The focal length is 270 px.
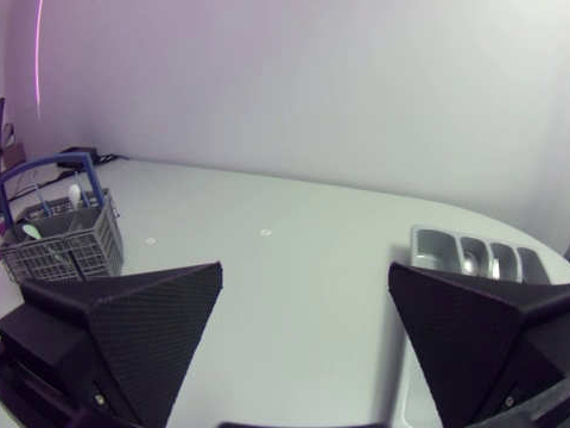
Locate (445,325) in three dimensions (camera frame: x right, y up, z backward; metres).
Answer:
(0.043, -0.031, -0.060)

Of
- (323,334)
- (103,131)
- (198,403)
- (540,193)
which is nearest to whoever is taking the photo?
(198,403)

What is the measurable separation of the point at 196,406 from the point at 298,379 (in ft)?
0.397

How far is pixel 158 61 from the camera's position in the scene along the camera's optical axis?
2.308 ft

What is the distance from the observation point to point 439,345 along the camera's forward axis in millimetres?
62

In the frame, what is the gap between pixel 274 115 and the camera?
2.278ft

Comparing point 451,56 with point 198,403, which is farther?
point 451,56

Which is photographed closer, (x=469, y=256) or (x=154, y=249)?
(x=469, y=256)

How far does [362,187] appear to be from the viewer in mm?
720

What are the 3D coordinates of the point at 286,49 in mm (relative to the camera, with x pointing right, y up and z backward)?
(-3, 416, -596)

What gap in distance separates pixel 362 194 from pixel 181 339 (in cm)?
66.0

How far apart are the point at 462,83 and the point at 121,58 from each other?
3.587 ft

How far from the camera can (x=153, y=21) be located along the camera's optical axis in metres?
0.638

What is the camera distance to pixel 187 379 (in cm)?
25.9

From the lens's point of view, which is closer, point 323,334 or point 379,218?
point 323,334

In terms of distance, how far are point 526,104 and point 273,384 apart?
82.5 cm

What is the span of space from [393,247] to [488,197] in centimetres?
41.1

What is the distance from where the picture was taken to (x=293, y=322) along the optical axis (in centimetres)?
34.3

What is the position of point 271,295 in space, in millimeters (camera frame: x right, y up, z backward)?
(-21, -120, -387)

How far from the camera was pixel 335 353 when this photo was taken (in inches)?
11.73

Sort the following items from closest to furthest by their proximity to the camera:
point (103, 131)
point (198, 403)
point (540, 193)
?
point (198, 403) → point (540, 193) → point (103, 131)

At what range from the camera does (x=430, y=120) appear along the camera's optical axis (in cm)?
57.6

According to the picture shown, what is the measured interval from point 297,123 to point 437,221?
0.435 m
